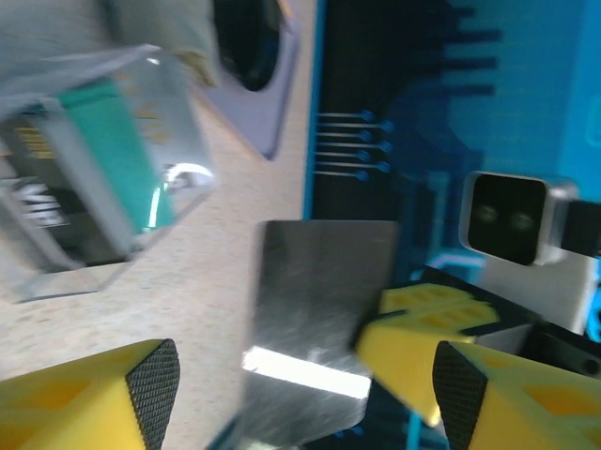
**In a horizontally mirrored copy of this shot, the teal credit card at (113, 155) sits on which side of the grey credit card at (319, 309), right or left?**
right

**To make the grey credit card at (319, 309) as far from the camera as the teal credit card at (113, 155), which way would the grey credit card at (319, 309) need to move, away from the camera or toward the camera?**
away from the camera

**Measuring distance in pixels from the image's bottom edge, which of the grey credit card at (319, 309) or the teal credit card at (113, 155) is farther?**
the teal credit card

